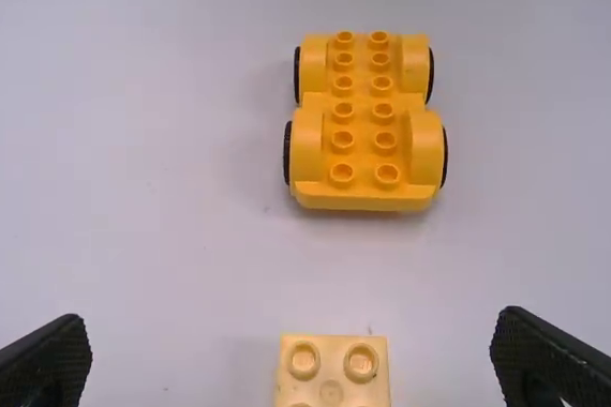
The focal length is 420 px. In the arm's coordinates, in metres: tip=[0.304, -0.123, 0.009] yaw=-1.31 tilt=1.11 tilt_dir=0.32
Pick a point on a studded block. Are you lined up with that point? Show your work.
Studded block: pixel (332, 392)
Going straight down, the gripper lands at: (303, 365)
Error right in the picture ≈ 0.007 m
Error up in the picture ≈ -0.007 m
Picture right, in the arm's axes = (cos(yaw), sin(yaw)) = (cos(-1.31), sin(-1.31)) = (0.258, -0.966)
Picture up, in the arm's axes = (-sin(yaw), cos(yaw)) = (0.966, 0.258)
Move = error right * picture right + error up * picture up = 0.007 * (0.258, -0.966) + (-0.007) * (0.966, 0.258) = (-0.005, -0.009) m
Target = tip + move = (0.304, -0.123) + (-0.005, -0.009) = (0.299, -0.132) m
Distance to move = sqrt((-0.005)^2 + (-0.009)^2) = 0.010 m
Lined up (within 0.02 m)? 0.010 < 0.02, so yes
